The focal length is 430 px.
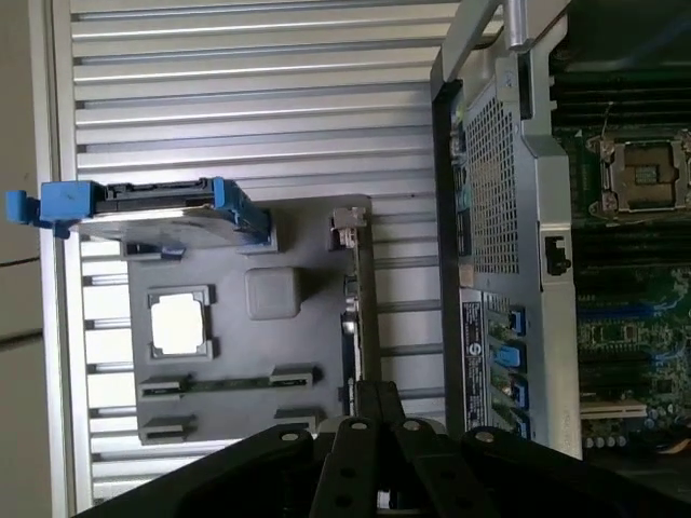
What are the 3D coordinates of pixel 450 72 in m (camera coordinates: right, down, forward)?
(0.078, -0.142, 0.316)

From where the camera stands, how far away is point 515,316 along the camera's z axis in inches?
9.33

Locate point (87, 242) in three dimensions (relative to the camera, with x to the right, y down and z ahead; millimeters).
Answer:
(-232, -19, 381)

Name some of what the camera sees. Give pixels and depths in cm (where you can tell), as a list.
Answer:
- square processor chip [178,325]: 36.0 cm
- thin strip [362,292]

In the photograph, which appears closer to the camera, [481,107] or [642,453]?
[481,107]

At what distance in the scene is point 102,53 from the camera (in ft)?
1.26

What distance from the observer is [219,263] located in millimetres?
374

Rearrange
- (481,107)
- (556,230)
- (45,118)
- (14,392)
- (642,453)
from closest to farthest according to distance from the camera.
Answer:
(556,230)
(481,107)
(642,453)
(45,118)
(14,392)

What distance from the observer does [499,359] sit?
0.830 feet

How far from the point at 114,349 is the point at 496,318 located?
33.0 centimetres

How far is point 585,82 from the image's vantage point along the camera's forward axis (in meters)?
0.36

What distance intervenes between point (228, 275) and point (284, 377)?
0.10m

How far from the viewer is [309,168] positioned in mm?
384

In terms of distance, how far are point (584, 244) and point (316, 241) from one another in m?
0.23

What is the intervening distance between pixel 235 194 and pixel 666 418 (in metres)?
0.40

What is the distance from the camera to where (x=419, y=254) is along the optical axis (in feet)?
1.26

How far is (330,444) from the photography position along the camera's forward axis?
4.30 inches

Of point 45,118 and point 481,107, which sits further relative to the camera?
point 45,118
